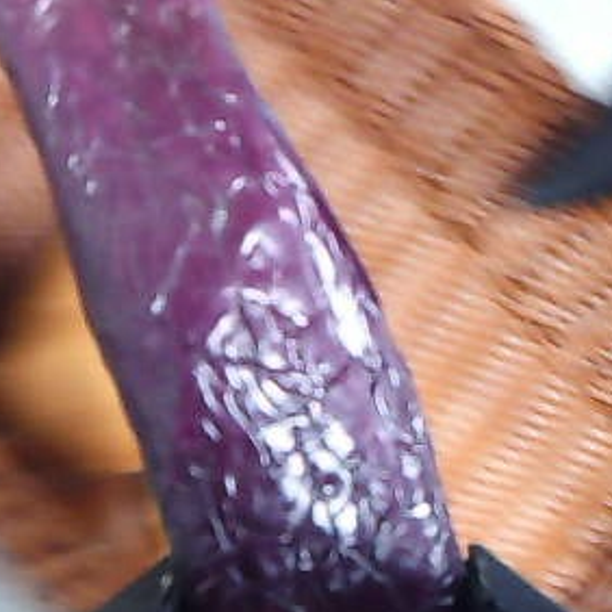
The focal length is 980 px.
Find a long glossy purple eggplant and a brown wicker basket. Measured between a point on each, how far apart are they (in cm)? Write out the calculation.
Long glossy purple eggplant: at (248, 359), depth ≈ 11.4 cm
Brown wicker basket: at (595, 359), depth ≈ 37.4 cm
Offset across the image ≈ 11.1 cm
Depth offset = 37.4 - 11.4 = 26.0 cm
Distance = √(offset across the image² + depth offset²) = √(11.1² + 26.0²) = 28.3 cm
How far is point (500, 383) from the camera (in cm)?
37.3
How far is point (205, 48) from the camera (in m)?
0.12
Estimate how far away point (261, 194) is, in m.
0.12
